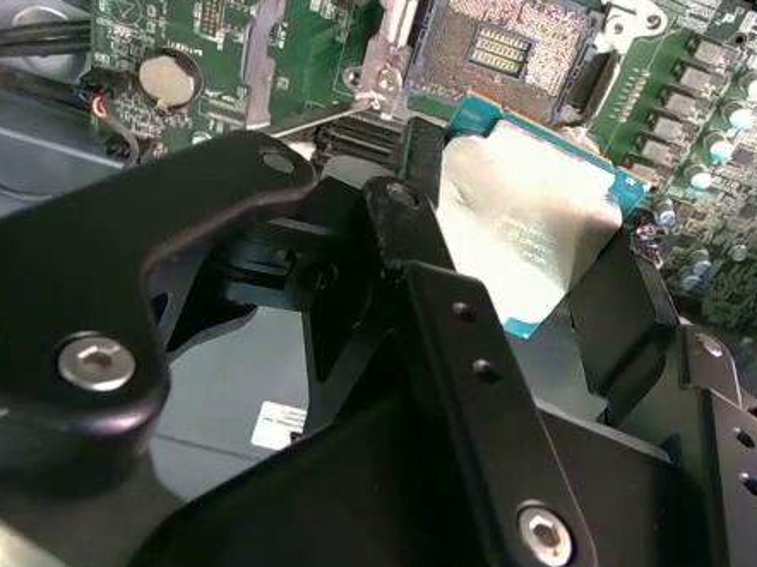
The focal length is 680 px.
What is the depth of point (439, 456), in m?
0.070
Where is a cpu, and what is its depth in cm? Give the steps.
Location: (528, 223)
Edges: (444, 149), (588, 266)
Span in pixels = √((588 − 444)² + (266 − 149)²) = 186 px
Real span ≈ 4.1 cm
Depth = focal length × real span / span in pixels = 680 × 4.1 / 186 = 15.0 cm
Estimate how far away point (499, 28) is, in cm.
23.7
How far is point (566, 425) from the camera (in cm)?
8.6
